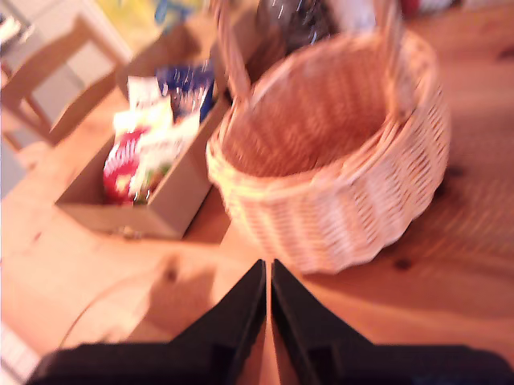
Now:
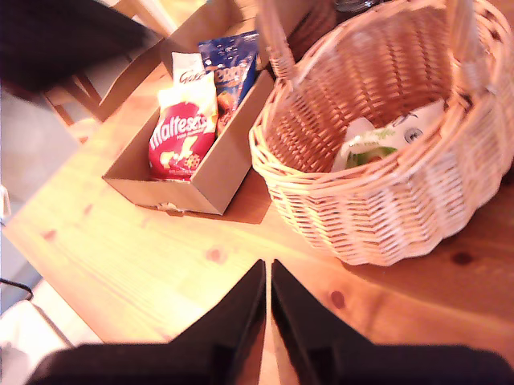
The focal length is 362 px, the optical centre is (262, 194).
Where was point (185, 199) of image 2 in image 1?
[142, 222]
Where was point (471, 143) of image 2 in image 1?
[406, 154]
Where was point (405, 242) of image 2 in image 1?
[350, 247]
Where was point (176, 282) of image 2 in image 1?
[130, 305]
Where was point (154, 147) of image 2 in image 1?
[109, 172]
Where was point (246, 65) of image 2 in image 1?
[204, 90]
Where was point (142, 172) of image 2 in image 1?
[97, 196]
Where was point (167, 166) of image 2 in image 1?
[123, 190]
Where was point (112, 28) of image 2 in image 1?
moved
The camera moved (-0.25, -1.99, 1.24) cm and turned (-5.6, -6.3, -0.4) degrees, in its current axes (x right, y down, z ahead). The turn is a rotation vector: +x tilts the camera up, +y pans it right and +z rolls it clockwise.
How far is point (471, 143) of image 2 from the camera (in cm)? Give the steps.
Same point in image 1: (406, 154)
Lens distortion: small
Corrected for the turn = (406, 154) rotated by (5.6, 6.3, 0.4) degrees = (458, 116)
Shift in y = 116 − 143 = -27 px
Pixels from centre = 116 − 194 = -78 px
Depth = (focal length × move down − pixels from centre × move ahead) / shift = (362 × (-1.99) − (-78) × 1.24) / (-27) = (-720.38 − (-96.72)) / (-27) = -623.66 / (-27) = 23.1 cm
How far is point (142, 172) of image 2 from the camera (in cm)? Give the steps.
Same point in image 1: (97, 196)
Lens distortion: small
Corrected for the turn = (97, 196) rotated by (5.6, 6.3, 0.4) degrees = (143, 160)
Shift in y = 160 − 172 = -12 px
Pixels from centre = 160 − 194 = -34 px
Depth = (focal length × move down − pixels from centre × move ahead) / shift = (362 × (-1.99) − (-34) × 1.24) / (-12) = (-720.38 − (-42.16)) / (-12) = -678.22 / (-12) = 56.5 cm
